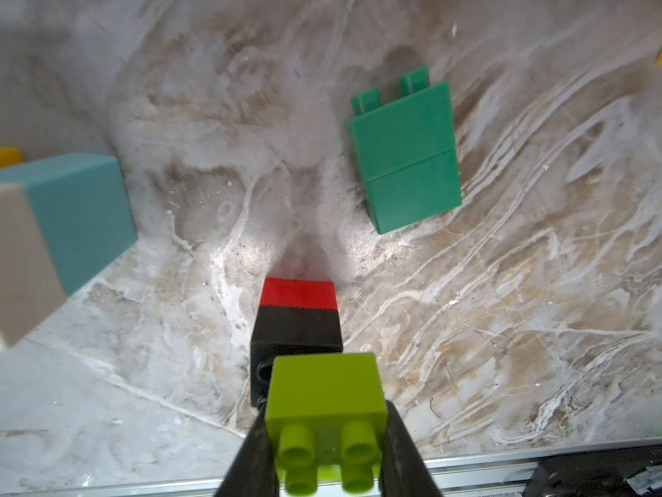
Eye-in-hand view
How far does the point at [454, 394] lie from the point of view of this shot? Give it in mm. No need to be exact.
168
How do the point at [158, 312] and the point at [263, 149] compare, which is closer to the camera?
point at [263, 149]
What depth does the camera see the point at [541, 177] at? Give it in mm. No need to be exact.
116
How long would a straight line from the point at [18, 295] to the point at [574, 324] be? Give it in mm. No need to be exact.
227
